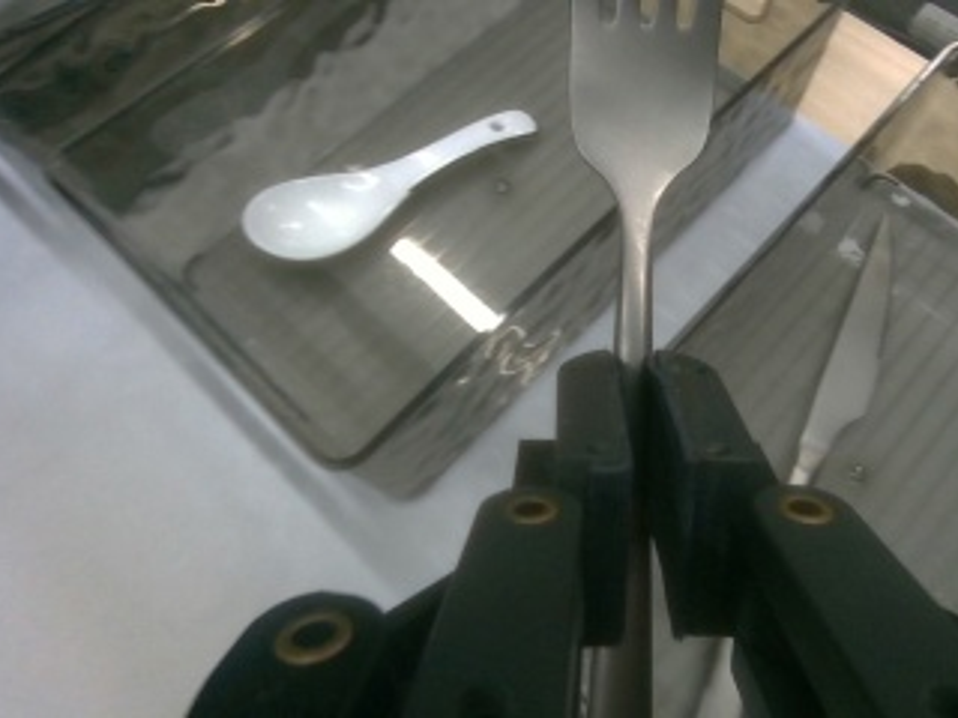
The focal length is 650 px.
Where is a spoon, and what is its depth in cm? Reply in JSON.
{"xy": [312, 216], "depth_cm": 27.2}
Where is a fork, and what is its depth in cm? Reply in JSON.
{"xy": [642, 52], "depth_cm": 10.9}
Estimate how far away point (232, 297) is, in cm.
27.9
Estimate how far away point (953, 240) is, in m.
0.291
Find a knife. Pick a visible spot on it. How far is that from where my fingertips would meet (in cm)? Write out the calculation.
Where the fingertips would meet: at (625, 397), depth ~ 11.2 cm
Knife: at (851, 378), depth ~ 26.5 cm
Ahead = object depth - fingertip depth = 26.5 - 11.2 = 15.3 cm
Right of the fingertips ~ 10.5 cm
Down from the fingertips ~ 0.1 cm
Straight-line distance = sqrt(ahead**2 + right**2 + down**2) = sqrt(15.3**2 + 10.5**2 + 0.1**2) = 18.6 cm
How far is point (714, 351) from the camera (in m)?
0.272
